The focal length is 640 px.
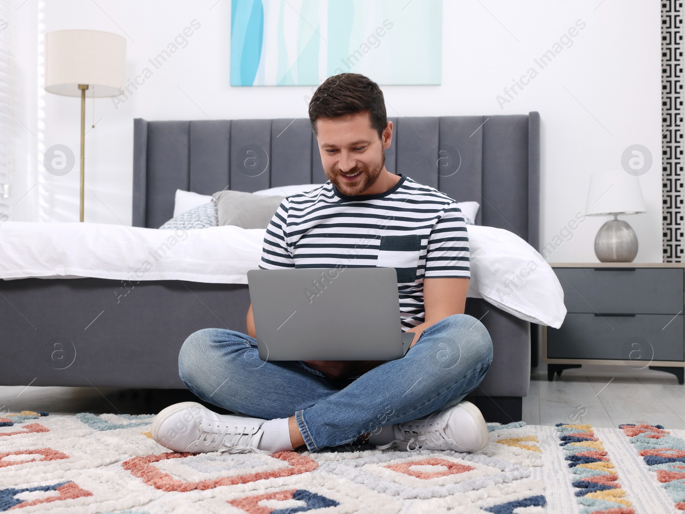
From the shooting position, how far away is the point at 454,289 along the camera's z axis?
1381 millimetres

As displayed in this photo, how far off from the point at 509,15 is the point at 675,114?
3.20 ft

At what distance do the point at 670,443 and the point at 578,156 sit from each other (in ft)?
6.98

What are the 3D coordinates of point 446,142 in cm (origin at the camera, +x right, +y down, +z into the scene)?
(53, -58, 323)

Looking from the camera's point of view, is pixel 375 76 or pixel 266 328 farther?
pixel 375 76

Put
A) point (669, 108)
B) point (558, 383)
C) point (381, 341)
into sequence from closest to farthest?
point (381, 341)
point (558, 383)
point (669, 108)

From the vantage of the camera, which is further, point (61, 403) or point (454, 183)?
point (454, 183)

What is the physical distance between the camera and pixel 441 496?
0.99 m

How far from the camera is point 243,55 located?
346cm

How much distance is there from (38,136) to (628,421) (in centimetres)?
333

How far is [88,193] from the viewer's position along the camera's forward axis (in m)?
3.57

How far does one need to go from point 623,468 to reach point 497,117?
231 cm

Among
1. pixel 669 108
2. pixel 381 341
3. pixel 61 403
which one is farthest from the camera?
pixel 669 108

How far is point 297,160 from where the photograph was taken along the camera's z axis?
3307 mm

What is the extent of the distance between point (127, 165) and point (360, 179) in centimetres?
250

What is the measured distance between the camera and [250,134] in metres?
3.34

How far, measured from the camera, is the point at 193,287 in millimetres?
1782

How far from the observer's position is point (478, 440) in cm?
123

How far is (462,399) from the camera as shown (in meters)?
1.34

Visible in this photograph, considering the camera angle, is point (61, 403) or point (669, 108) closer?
point (61, 403)

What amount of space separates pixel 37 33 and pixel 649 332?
11.6 ft

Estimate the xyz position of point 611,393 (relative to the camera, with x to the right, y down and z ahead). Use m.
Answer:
(1.00, 0.51, 2.37)

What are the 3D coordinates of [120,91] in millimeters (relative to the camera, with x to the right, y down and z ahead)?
(-1142, -848, 3288)
